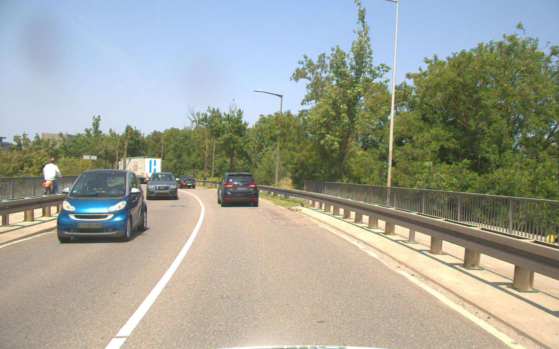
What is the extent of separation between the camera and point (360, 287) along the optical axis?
632 centimetres

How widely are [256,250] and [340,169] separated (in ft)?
66.0

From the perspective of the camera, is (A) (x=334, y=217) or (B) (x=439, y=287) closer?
(B) (x=439, y=287)

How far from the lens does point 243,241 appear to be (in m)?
10.3

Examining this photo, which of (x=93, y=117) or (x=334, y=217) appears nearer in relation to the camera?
(x=334, y=217)

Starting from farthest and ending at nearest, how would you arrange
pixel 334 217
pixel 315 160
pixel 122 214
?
1. pixel 315 160
2. pixel 334 217
3. pixel 122 214

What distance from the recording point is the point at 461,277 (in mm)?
6644

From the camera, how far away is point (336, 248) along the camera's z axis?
31.7ft

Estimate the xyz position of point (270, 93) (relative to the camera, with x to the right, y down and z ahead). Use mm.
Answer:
(-1233, -6913, 43387)

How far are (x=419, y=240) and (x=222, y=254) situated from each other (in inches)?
167

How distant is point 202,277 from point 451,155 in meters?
17.2

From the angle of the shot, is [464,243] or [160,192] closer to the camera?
[464,243]

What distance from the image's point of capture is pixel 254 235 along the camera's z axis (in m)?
11.5

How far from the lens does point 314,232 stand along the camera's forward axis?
12.2m

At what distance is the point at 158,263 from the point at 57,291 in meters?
1.98

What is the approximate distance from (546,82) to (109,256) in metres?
18.6

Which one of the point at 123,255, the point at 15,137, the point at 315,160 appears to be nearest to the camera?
the point at 123,255

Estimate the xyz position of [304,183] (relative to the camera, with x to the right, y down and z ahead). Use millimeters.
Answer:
(1532, 833, 36213)

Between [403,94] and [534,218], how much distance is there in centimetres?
1970

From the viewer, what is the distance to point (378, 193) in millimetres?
20144

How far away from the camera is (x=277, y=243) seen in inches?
399

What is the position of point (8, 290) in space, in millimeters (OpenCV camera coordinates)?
(-3506, 1449, 5985)

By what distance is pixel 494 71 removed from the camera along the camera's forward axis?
65.2 feet
